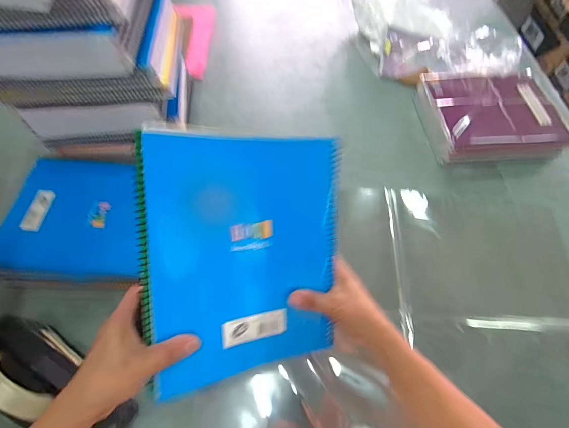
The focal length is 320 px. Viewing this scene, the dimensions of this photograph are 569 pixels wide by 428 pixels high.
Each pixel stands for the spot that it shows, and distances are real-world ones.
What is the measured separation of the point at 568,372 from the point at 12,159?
3.479 ft

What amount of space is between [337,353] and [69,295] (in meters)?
0.487

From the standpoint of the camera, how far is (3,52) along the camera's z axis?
1.455ft

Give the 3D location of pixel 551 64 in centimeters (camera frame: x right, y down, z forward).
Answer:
(159.4, -89.4, 185.7)

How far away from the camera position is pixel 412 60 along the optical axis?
78.4 cm

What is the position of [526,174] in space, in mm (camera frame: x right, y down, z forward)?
(491, -81, 633)

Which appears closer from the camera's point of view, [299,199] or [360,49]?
[299,199]

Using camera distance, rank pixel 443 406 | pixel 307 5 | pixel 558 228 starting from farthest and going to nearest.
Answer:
pixel 307 5 > pixel 558 228 > pixel 443 406

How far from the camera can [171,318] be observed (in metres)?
0.304

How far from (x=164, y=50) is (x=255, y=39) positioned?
0.444 meters

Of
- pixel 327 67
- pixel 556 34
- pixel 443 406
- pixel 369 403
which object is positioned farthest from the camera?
pixel 556 34

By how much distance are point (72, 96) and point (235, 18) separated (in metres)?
0.597

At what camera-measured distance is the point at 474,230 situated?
1.955ft

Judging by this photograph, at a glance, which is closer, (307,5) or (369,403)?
(369,403)

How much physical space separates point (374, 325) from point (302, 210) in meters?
0.149

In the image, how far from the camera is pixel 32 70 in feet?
1.556

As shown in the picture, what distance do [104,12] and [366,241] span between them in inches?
21.05

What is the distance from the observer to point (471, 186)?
63.4cm

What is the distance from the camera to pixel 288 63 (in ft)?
2.652

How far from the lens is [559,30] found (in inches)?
70.31

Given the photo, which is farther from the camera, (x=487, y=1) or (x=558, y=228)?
(x=487, y=1)

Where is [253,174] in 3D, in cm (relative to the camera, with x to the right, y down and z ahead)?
(-3.4, -4.3, 34.0)

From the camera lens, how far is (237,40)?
86.3cm
